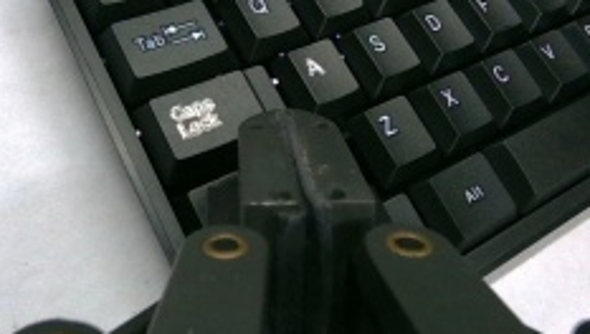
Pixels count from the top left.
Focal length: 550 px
Prompt: Who's closer to the camera, the spot at column 588, row 127 or the spot at column 163, row 239? Use a full sentence.
Response: The nearer to the camera, of the spot at column 588, row 127 and the spot at column 163, row 239, is the spot at column 163, row 239.

Prompt: In this photo, does the spot at column 512, row 148 lie less than 0.1 m from the point the shot was taken from? (Y/N)
Response: N.

Prompt: Say whether the spot at column 132, row 18 is located less than 0.2 m from the camera that shot this. (Y/N)
Response: Y.

Prompt: Give me the depth of the spot at column 548, row 299. Use a full sentence.
Response: The spot at column 548, row 299 has a depth from the camera of 0.144 m.

Prompt: Need the closer of the spot at column 538, row 294 and the spot at column 127, row 36 to the camera. Use a full sentence.
Response: Between the spot at column 538, row 294 and the spot at column 127, row 36, the one that comes first in depth is the spot at column 127, row 36.

